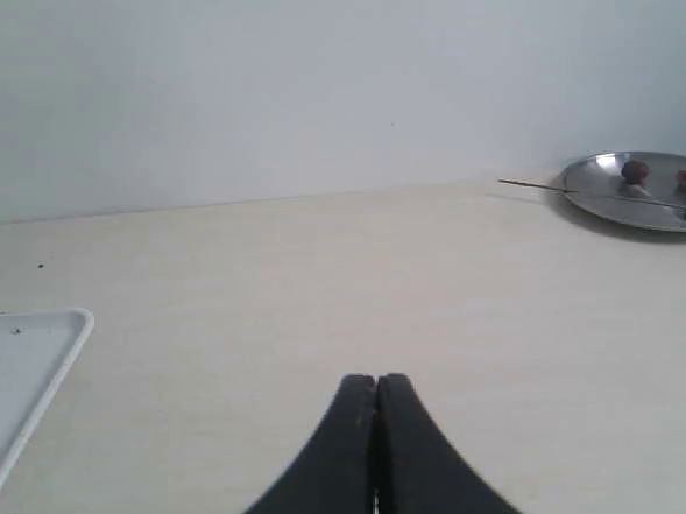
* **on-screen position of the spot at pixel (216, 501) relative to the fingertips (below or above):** below
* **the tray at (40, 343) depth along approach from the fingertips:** 0.320 meters
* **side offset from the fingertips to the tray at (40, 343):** 0.267 meters to the left
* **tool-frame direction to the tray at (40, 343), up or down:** down
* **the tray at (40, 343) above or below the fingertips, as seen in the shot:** above
